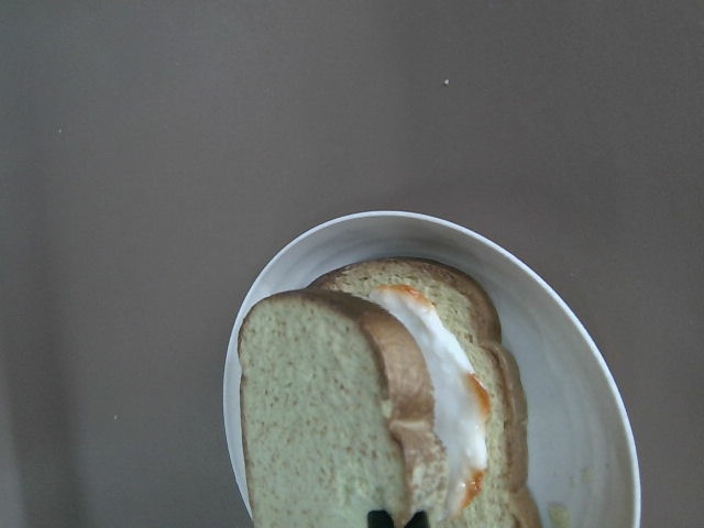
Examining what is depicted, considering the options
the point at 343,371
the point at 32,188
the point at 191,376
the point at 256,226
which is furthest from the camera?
the point at 32,188

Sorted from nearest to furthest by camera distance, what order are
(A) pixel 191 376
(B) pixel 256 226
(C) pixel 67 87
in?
1. (B) pixel 256 226
2. (A) pixel 191 376
3. (C) pixel 67 87

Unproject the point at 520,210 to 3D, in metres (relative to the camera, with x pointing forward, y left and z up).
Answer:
(0.211, -0.069, 0.021)

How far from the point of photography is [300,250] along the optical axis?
25.0 cm

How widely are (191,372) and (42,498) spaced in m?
0.275

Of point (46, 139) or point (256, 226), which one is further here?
point (46, 139)

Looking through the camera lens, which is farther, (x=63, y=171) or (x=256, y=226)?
(x=63, y=171)

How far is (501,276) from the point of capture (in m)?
0.205

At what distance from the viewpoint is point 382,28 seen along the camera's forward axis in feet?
0.795

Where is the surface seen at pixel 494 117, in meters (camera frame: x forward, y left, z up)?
(0.215, -0.060, 0.061)

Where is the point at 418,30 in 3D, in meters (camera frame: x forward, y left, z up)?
(0.232, -0.030, 0.106)

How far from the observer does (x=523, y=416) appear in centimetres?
20.6

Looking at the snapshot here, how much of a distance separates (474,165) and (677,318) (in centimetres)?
9.7

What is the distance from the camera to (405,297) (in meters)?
0.214

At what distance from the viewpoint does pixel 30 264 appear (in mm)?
460

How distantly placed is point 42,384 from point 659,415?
1.588 ft

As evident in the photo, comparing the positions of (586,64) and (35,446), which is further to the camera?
(35,446)

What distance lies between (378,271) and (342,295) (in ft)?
0.241

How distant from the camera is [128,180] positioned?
1.201ft

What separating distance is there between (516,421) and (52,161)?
415 mm

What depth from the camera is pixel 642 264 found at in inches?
7.38

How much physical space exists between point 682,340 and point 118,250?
13.95 inches

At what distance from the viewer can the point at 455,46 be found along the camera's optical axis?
0.222 meters
